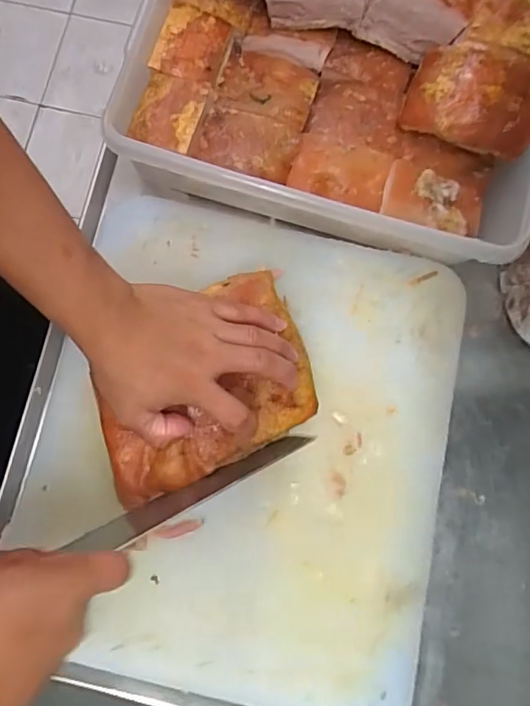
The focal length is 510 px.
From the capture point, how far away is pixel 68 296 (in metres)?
0.328

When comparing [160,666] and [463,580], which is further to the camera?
[463,580]

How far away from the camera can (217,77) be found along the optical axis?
45.0 centimetres

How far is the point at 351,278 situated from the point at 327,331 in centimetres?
5.5

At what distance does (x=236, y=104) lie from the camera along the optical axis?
450 millimetres

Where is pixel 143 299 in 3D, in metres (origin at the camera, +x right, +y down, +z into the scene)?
(-0.091, -0.041, 0.371)

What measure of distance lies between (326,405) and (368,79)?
12.06 inches

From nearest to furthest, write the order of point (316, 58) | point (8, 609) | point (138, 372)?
point (8, 609) → point (138, 372) → point (316, 58)

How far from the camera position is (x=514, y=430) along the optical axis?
1.706ft

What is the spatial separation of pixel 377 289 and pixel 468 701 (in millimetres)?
351

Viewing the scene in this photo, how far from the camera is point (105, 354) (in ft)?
1.147

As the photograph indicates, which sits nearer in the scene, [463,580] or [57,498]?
[57,498]

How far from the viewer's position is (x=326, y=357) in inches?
18.56

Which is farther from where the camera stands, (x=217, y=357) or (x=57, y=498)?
(x=57, y=498)

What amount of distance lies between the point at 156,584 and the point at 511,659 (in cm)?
30.9

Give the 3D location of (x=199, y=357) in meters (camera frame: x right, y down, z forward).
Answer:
(-0.048, 0.001, 0.365)

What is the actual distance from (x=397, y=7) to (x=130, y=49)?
0.750 ft

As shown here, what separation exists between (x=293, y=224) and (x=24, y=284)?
269mm

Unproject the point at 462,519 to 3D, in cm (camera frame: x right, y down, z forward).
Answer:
(17.2, 14.4, 49.2)

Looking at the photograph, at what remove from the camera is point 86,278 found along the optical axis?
33.9cm

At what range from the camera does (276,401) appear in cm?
41.4

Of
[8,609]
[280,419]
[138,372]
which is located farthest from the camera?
[280,419]

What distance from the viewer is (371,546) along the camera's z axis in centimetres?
45.6
